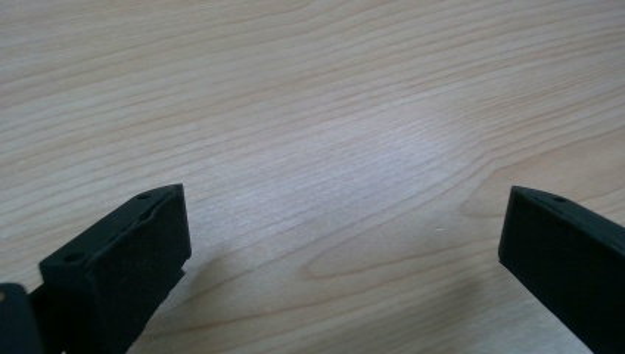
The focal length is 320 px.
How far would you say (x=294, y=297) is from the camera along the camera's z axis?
0.102m

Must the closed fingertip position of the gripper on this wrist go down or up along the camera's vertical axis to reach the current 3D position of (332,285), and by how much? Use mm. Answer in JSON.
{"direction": "down", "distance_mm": 27}

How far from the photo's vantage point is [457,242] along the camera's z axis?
0.111 meters

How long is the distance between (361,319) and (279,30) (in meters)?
0.136

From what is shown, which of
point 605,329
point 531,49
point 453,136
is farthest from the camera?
point 531,49

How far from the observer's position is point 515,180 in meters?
0.122

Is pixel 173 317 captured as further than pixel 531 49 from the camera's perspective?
No

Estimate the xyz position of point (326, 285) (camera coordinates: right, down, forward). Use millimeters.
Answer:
(4, 35, 103)

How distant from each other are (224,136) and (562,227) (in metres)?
0.111

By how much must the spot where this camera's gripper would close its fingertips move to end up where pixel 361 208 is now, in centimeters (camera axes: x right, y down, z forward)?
(0.8, 0.4, 0.2)

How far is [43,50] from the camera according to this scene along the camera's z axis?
0.150 meters

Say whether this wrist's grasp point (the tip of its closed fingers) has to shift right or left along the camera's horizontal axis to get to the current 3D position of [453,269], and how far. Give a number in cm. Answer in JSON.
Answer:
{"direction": "right", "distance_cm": 3.7}

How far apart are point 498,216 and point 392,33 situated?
0.102 metres

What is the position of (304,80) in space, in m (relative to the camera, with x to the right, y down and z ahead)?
(-0.004, -0.044, 0.144)

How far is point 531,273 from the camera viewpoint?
78mm

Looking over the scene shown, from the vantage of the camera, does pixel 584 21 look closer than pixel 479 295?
No

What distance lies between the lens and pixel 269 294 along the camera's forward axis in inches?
4.00

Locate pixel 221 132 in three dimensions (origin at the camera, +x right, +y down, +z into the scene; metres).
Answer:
(-0.037, -0.018, 0.130)

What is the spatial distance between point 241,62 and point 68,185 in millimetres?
86

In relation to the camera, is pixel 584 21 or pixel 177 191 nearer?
pixel 177 191

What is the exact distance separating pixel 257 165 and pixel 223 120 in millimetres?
27

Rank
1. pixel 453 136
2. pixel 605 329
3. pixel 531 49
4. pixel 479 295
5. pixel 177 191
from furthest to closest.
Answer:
pixel 531 49, pixel 453 136, pixel 479 295, pixel 177 191, pixel 605 329

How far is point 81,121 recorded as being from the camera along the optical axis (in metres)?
0.131

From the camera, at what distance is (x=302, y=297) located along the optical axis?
0.102m

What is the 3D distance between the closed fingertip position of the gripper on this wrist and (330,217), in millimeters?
8

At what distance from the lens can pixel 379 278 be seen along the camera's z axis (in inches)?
4.12

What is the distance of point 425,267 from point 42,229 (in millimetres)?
132
